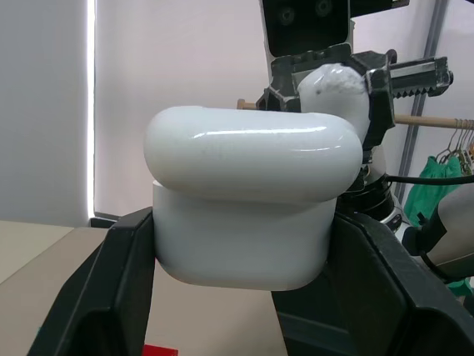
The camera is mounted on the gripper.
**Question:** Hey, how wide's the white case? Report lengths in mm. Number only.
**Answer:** 48

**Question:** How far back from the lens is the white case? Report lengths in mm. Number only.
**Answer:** 77

